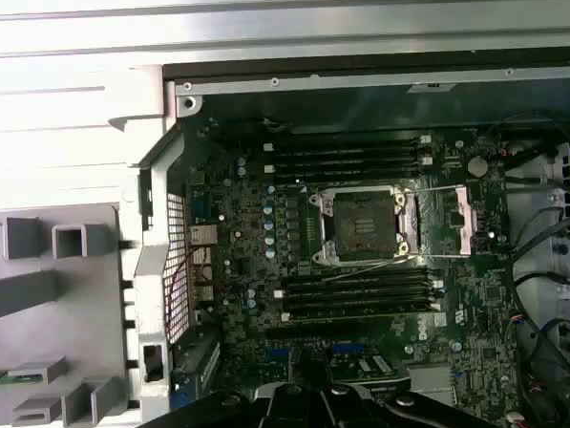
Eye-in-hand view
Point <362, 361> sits 0.321 metres from the camera.
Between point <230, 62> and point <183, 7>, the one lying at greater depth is point <183, 7>.
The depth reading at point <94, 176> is 0.381 metres.
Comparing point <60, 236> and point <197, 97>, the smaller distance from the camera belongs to point <197, 97>.
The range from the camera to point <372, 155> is 0.364 metres.
